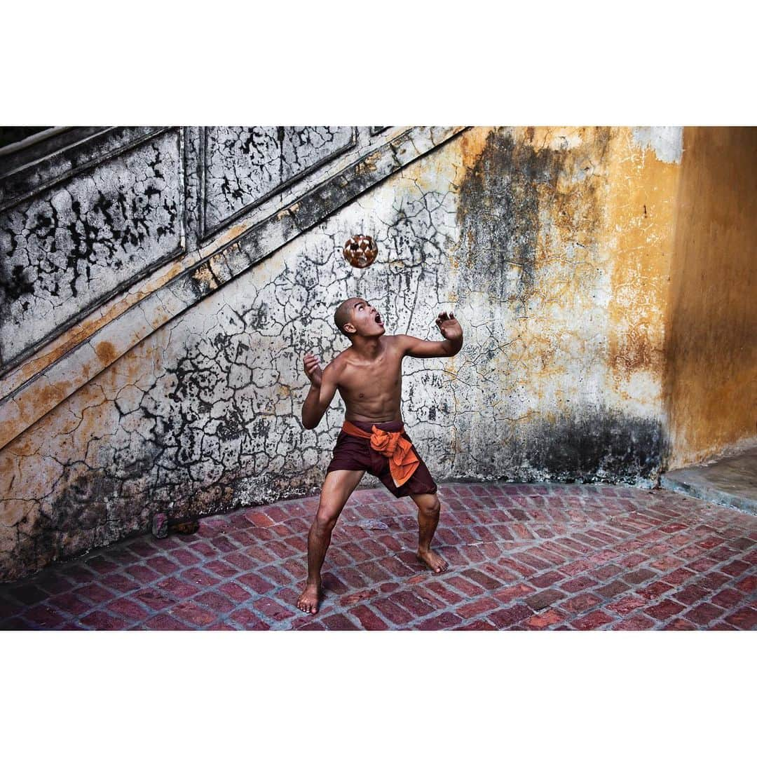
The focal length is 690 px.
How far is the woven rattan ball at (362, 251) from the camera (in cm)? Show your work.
Edges: (342, 251), (378, 251)
Actual size ≈ 24.7 cm
Size in the image = 378 - 342 = 36 px
Depth = focal length · actual size / size in the image = 690 · 24.7 / 36 = 473.4 cm
